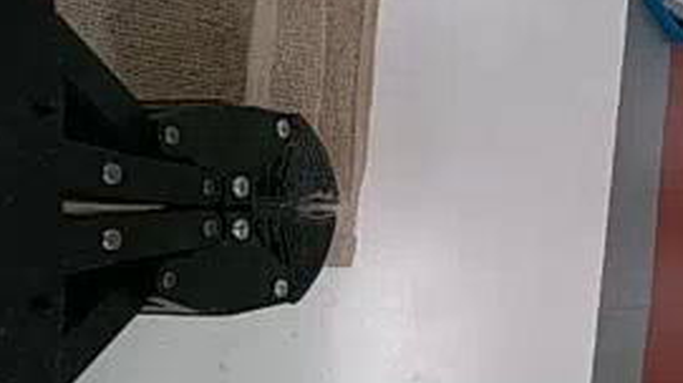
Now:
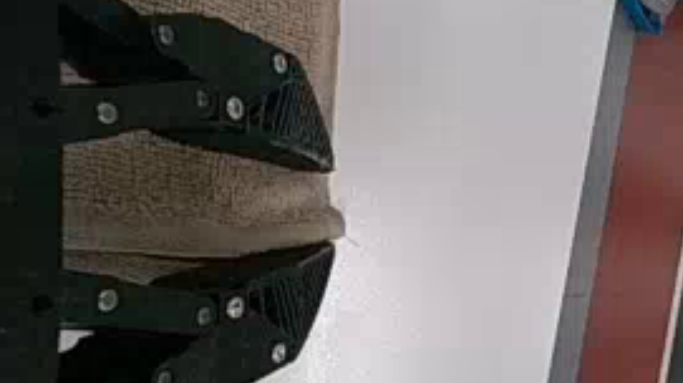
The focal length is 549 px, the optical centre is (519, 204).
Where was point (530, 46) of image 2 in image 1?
[551, 73]
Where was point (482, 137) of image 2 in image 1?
[517, 151]
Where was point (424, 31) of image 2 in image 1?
[463, 70]
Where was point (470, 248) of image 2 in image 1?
[513, 243]
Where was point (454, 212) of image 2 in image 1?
[498, 214]
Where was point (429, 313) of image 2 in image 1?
[484, 298]
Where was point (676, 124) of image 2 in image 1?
out of view
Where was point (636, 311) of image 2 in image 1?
out of view
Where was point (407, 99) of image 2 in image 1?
[453, 125]
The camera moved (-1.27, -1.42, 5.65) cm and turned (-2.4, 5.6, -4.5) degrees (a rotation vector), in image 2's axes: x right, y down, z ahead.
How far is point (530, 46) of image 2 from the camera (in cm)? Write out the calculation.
Same point in image 1: (551, 73)
Lens distortion: small
Without the rotation = (551, 73) rotated by (2.4, -5.6, 4.5) degrees = (509, 50)
Parallax in x = 509 - 530 = -21 px
Pixels from centre = 509 - 519 = -10 px
Depth = (focal length * move right - pixels from centre * move ahead) / parallax = (549 * (-1.27) - (-10) * 5.65) / (-21) = (-697.23 - (-56.5)) / (-21) = -640.73 / (-21) = 30.5 cm
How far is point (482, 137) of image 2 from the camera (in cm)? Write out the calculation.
Same point in image 1: (517, 151)
Lens distortion: small
Without the rotation = (517, 151) rotated by (2.4, -5.6, 4.5) degrees = (468, 125)
Parallax in x = 468 - 482 = -14 px
Pixels from centre = 468 - 519 = -51 px
Depth = (focal length * move right - pixels from centre * move ahead) / parallax = (549 * (-1.27) - (-51) * 5.65) / (-14) = (-697.23 - (-288.15)) / (-14) = -409.08 / (-14) = 29.2 cm
